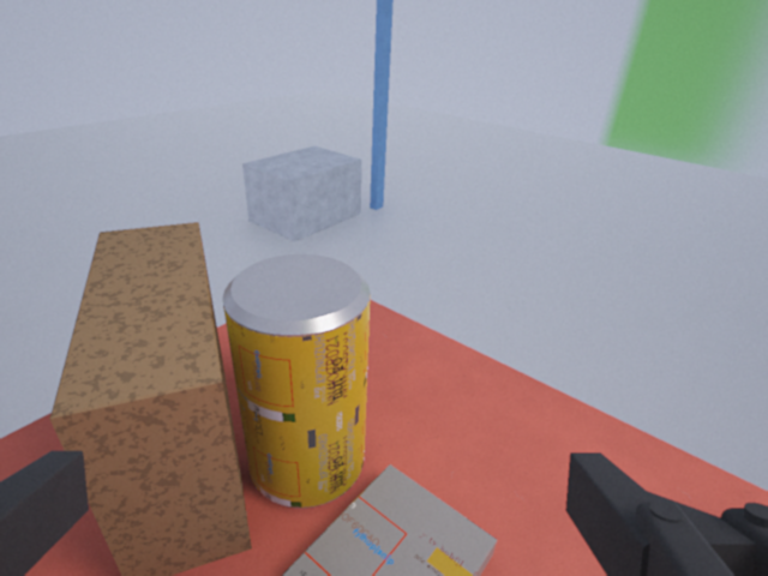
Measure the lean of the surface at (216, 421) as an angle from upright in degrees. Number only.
0

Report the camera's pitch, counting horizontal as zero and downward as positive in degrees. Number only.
32

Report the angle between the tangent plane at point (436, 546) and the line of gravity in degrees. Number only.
90

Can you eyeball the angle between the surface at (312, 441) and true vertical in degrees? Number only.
0

